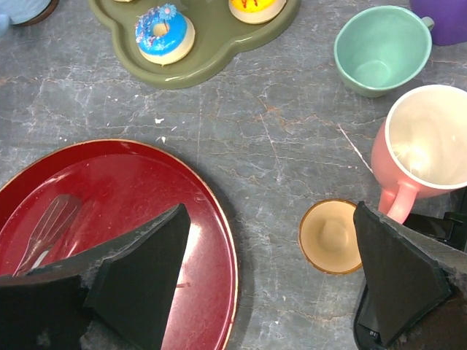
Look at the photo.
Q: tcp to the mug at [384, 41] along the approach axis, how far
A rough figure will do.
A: About 10 inches along the axis.
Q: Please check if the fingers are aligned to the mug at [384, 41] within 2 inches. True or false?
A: False
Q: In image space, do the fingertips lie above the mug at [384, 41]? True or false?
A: False.
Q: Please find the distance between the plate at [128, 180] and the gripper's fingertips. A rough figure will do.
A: It's 10 inches.
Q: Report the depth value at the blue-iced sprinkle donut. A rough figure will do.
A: 14 inches from the camera.
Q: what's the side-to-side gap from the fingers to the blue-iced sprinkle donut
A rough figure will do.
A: Roughly 5 inches left for the blue-iced sprinkle donut.
